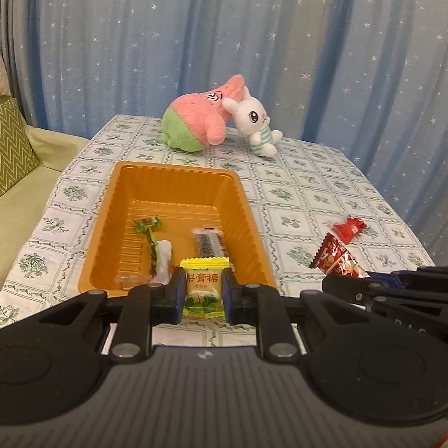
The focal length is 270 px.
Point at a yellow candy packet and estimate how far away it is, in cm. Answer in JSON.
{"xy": [203, 303], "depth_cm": 13.8}
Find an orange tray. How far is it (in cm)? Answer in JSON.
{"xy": [189, 199], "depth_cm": 48.1}
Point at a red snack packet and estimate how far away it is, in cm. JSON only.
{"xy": [332, 257], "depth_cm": 18.9}
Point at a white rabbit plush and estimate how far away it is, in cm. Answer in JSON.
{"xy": [251, 118], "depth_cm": 62.2}
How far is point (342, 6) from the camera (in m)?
0.64
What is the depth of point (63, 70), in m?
1.00
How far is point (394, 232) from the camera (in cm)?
51.6
